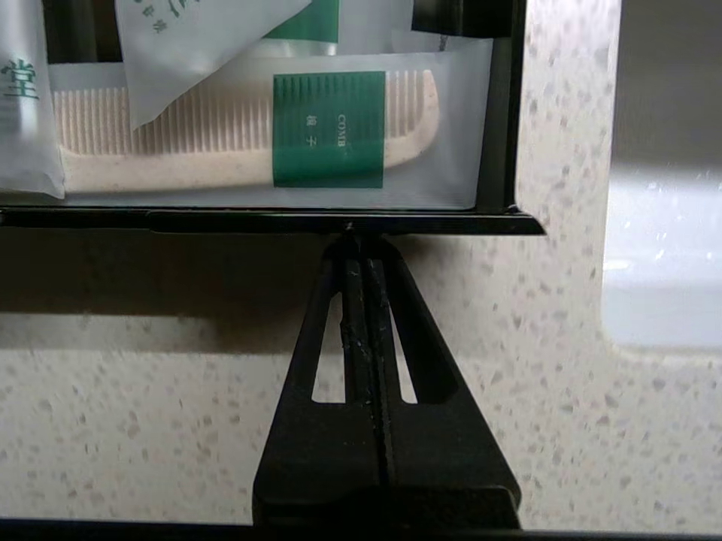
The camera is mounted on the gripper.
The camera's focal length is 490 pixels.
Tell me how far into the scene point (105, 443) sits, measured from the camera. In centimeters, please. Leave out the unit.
15.8

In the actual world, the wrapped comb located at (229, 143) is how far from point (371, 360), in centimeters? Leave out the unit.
6.6

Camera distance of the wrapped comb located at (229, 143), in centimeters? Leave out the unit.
12.1

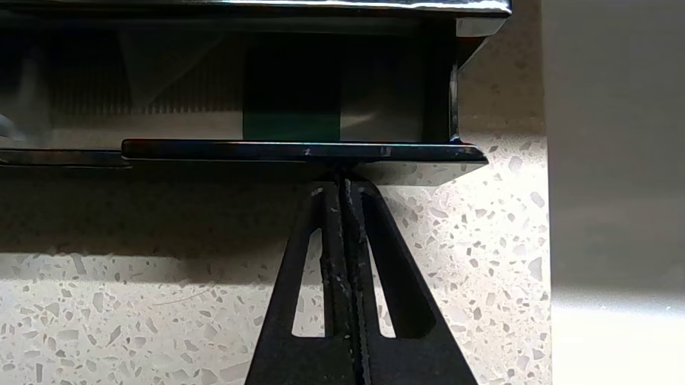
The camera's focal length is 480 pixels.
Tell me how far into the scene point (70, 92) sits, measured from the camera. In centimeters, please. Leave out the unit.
15.5

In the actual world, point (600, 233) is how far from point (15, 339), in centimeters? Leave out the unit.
31.4

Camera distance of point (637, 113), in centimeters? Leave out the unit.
31.9

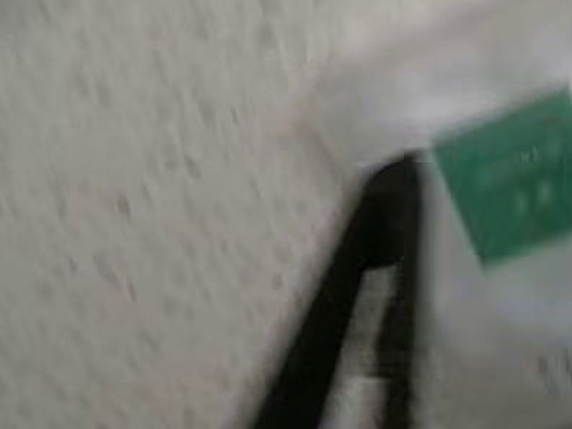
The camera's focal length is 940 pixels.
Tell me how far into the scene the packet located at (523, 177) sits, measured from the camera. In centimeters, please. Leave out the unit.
17.8

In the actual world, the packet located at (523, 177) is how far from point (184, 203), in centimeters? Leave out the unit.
7.1

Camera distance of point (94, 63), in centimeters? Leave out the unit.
19.6

